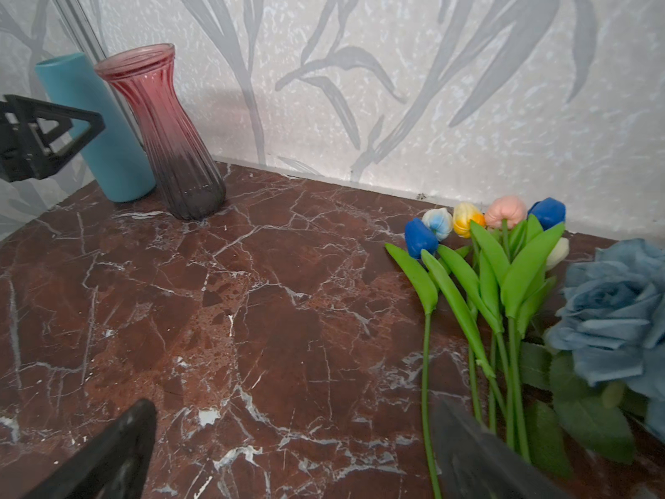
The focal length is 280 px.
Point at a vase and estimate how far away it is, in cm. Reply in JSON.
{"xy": [139, 71], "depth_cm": 33.3}
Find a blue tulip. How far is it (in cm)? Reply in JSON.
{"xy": [422, 240], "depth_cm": 31.8}
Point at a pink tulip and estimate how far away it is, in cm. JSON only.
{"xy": [507, 206], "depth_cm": 30.4}
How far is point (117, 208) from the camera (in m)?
0.530
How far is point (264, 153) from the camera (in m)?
0.581
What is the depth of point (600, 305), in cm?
19.8
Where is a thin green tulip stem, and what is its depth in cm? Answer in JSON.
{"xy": [424, 381], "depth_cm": 25.2}
